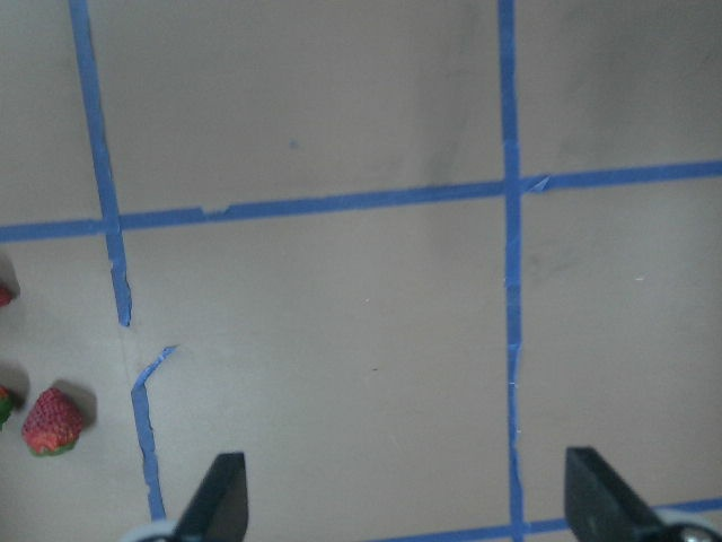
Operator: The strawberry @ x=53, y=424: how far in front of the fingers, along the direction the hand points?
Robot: 140 mm
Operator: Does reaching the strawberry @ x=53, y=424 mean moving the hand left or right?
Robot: Left
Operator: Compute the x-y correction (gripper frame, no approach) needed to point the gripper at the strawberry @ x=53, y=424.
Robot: Left 195 mm; down 46 mm
